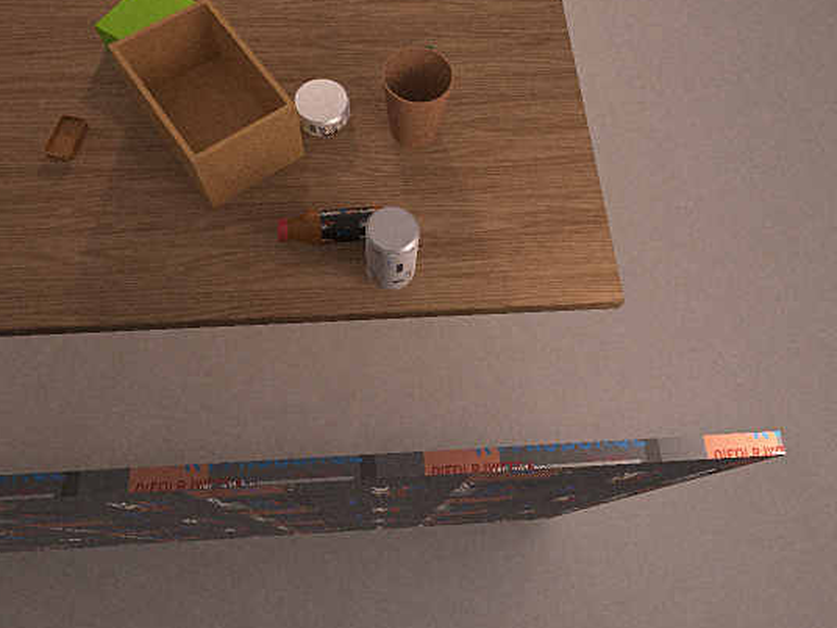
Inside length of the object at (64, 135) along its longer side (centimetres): 6.7
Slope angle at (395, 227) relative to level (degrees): 0
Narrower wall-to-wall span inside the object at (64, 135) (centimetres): 3.6
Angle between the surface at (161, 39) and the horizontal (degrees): 90
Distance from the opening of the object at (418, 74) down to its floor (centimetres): 11.4
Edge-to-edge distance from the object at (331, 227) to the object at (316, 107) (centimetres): 13.7
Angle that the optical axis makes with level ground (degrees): 70
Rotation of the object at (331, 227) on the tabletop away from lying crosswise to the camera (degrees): 7
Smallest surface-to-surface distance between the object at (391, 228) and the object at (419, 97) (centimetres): 15.2
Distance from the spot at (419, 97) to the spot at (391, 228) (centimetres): 28.5
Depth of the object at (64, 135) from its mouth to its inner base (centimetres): 1.2
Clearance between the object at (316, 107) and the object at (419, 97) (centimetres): 5.8
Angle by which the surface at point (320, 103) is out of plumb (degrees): 90
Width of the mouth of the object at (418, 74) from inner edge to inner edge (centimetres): 9.1
